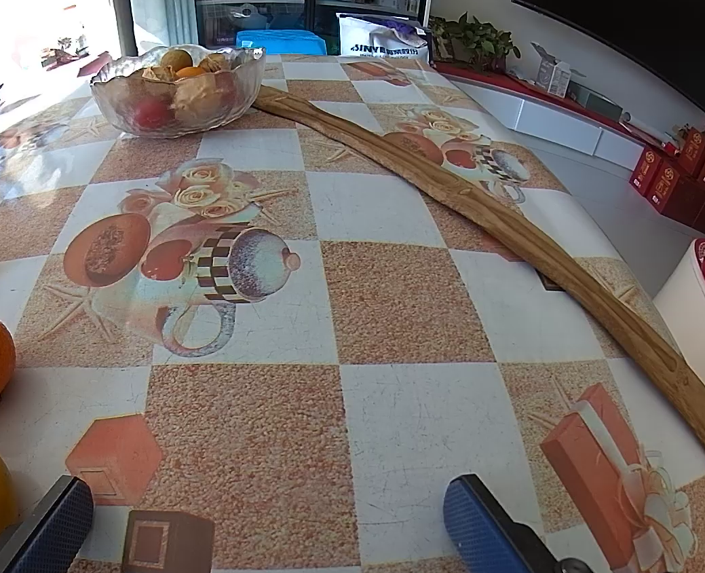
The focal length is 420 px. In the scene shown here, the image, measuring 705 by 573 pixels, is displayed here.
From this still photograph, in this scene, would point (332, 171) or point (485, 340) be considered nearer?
point (485, 340)

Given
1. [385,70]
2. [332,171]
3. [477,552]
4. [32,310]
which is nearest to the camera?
[477,552]

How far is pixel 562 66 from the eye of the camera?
175.3 cm

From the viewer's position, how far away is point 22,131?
269 mm

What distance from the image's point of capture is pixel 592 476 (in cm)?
12.3

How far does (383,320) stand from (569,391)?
0.269ft

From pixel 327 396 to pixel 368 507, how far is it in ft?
0.12

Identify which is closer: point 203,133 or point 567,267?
point 567,267

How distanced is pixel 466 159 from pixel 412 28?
1.39m

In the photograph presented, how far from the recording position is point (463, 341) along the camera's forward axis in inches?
6.17

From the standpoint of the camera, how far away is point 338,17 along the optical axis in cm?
138.3

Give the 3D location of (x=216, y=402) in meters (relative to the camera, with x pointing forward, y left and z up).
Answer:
(0.120, 0.042, -0.036)

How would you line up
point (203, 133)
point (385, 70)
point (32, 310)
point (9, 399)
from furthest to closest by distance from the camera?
point (385, 70) > point (203, 133) > point (32, 310) > point (9, 399)

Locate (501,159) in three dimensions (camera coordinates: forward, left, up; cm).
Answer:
(28.3, -11.1, 9.5)

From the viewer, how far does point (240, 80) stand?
0.24 m

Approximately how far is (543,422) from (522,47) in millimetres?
2238

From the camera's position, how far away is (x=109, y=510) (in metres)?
0.09

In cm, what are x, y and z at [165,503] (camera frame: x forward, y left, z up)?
(9.5, 5.0, -5.9)

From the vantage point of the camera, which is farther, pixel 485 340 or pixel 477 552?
pixel 485 340

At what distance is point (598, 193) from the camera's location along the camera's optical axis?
5.724ft

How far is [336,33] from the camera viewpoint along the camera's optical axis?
1.47 m

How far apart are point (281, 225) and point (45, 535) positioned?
15.7cm
